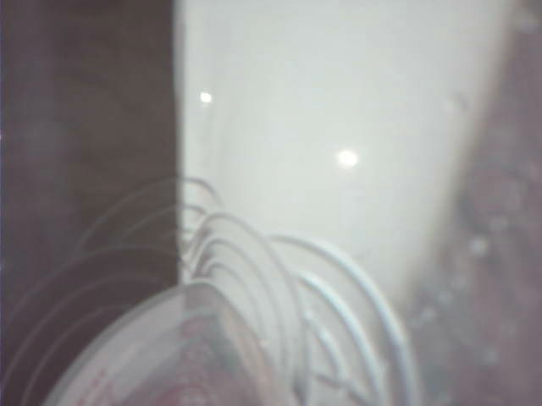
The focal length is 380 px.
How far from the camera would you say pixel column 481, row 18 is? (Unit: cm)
14.4cm
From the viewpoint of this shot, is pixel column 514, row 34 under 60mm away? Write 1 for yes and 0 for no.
0
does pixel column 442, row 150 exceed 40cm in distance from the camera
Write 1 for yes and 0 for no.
0
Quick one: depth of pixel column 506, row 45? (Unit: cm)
13.7cm
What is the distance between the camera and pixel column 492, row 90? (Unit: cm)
14.5cm
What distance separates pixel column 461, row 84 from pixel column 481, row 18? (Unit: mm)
25mm
